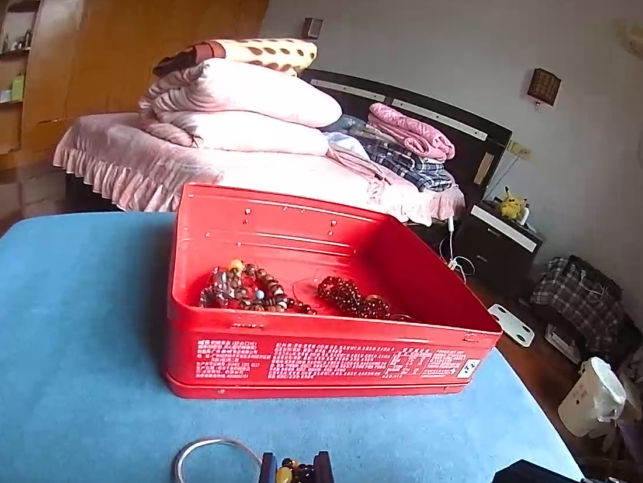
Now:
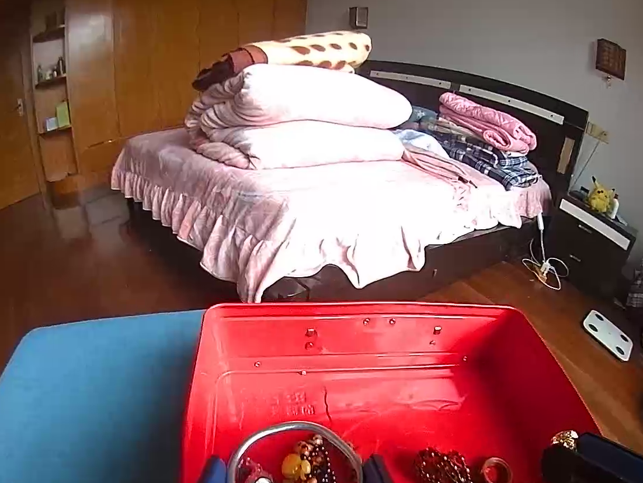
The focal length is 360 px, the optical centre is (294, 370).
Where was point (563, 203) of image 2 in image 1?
[475, 209]
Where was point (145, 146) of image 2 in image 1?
[95, 124]
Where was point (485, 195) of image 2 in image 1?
[399, 194]
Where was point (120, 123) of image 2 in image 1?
[68, 105]
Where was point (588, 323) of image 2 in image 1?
[490, 312]
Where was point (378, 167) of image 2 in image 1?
[304, 159]
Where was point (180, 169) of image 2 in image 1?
[127, 145]
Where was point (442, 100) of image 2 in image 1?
[371, 109]
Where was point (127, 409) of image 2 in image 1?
[111, 253]
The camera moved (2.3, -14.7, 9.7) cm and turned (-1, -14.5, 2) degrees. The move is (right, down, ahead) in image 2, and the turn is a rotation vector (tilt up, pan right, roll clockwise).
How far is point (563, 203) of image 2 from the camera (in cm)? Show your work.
Match in image 1: (475, 209)
Lens distortion: too large to triangulate
Estimated depth ≈ 136.8 cm
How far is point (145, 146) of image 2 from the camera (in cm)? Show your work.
Match in image 1: (95, 124)
Lens distortion: too large to triangulate
Estimated depth ≈ 135.9 cm
